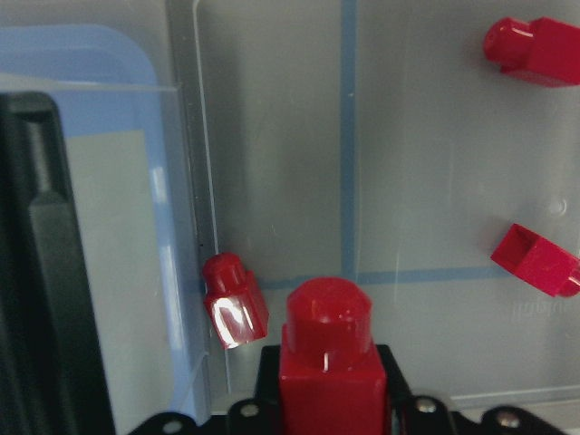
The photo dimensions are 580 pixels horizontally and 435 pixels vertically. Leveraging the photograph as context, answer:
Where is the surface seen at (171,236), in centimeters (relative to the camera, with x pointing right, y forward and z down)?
(-7.3, 25.3, 1.0)

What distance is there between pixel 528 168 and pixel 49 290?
0.300m

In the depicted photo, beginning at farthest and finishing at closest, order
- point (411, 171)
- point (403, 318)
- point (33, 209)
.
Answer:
1. point (403, 318)
2. point (411, 171)
3. point (33, 209)

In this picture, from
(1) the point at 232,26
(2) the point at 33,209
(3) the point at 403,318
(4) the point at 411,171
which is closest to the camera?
(2) the point at 33,209

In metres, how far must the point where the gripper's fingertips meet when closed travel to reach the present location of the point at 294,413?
0.035

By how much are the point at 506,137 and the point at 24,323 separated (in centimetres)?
29.4

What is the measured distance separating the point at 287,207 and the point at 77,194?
15.7 cm

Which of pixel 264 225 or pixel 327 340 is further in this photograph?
pixel 264 225

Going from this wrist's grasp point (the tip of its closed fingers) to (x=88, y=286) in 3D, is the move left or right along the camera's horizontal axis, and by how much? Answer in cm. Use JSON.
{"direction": "left", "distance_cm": 7.5}

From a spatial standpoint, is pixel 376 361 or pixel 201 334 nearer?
pixel 376 361

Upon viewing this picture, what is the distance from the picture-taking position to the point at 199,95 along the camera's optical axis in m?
0.272

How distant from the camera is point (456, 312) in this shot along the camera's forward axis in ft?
1.052

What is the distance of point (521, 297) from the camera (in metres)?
0.321

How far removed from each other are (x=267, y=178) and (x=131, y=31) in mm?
124

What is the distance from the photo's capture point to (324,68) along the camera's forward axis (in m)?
0.273

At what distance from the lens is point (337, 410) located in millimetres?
128

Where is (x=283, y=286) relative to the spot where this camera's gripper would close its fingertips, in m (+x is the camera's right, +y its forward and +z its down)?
(-0.019, 0.147, -0.008)

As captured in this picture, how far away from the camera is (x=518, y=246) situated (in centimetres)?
28.8

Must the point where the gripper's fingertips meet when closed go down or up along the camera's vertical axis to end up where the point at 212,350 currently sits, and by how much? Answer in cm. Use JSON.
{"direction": "down", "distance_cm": 4.1}

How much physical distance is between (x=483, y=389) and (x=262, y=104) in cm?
28.2

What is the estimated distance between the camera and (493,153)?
11.51 inches

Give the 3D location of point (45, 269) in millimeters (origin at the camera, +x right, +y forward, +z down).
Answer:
(-72, 123, 15)

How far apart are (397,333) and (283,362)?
0.211 metres

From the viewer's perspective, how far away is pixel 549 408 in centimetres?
34.4

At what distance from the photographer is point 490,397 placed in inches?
13.42

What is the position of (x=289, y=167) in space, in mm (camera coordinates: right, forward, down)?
(-2, 287, -36)

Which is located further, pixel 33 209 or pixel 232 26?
pixel 232 26
